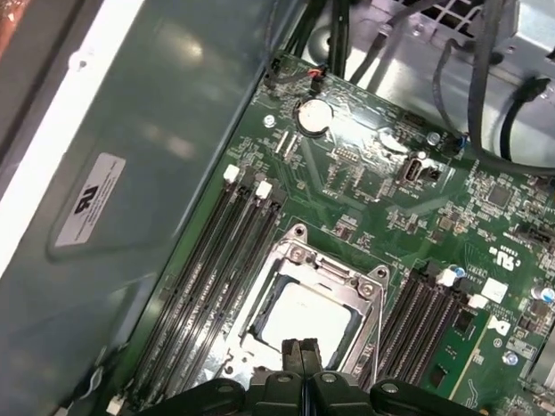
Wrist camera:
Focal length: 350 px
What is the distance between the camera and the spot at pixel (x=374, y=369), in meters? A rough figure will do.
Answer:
0.21 m.
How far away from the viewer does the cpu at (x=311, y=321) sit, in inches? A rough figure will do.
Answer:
8 in.
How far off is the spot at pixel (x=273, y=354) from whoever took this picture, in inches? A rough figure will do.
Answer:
8 in.
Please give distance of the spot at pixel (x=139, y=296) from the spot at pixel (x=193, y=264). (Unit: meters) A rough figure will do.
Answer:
0.04 m.
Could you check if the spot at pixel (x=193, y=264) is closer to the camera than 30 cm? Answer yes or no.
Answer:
Yes.
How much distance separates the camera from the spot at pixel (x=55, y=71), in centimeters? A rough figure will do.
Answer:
7 cm.
